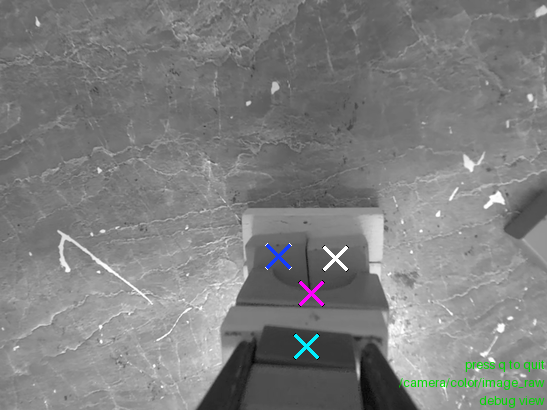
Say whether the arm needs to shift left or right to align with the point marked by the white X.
Right.
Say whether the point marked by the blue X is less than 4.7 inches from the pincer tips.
Yes.
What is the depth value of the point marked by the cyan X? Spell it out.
Four inches.
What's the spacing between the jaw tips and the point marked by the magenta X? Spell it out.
One inch.
